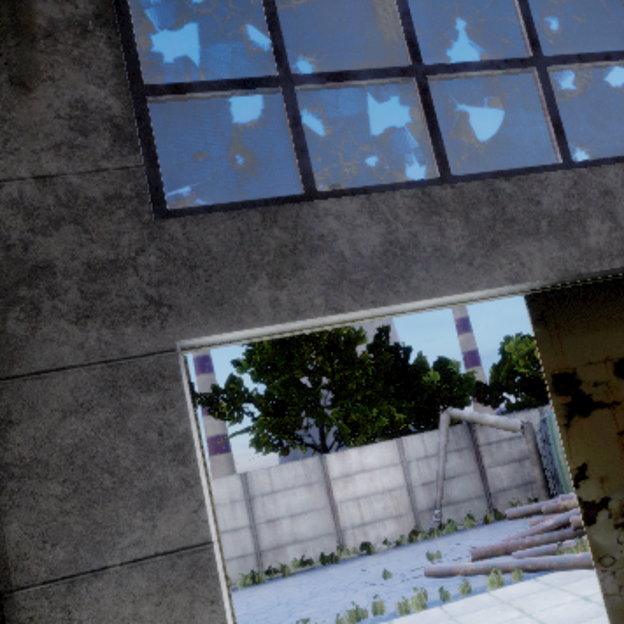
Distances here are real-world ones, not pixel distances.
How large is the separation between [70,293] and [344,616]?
885cm

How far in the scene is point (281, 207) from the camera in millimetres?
4425

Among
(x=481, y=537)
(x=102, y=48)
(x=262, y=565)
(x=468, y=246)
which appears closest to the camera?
(x=468, y=246)

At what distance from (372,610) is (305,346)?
13.8 m

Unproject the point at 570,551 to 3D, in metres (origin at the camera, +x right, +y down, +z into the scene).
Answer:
(5.34, 4.93, 10.33)

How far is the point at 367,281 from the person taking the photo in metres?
4.27

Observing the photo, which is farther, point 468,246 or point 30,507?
point 468,246

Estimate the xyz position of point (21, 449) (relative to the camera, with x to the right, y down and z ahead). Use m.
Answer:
(-1.82, 0.92, 3.85)

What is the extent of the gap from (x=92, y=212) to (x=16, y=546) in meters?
2.27

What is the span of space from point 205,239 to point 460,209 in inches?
76.7

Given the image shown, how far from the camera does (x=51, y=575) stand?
361 cm

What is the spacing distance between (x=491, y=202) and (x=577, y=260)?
0.84 m

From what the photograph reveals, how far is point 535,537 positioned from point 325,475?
9.15m

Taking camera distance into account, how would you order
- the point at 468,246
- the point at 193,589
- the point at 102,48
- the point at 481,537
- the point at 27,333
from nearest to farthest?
the point at 193,589, the point at 27,333, the point at 468,246, the point at 102,48, the point at 481,537

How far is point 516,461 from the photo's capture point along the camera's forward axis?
793 inches

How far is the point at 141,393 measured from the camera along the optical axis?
3978mm

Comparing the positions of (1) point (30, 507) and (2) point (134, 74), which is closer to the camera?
(1) point (30, 507)

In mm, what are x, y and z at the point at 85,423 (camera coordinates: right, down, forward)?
(-1457, 764, 3910)

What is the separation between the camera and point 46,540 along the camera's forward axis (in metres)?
3.68

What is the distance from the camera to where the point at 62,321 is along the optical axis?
412cm

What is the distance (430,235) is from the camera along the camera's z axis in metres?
4.40

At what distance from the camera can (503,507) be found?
19.7 meters

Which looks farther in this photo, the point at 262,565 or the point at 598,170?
the point at 262,565
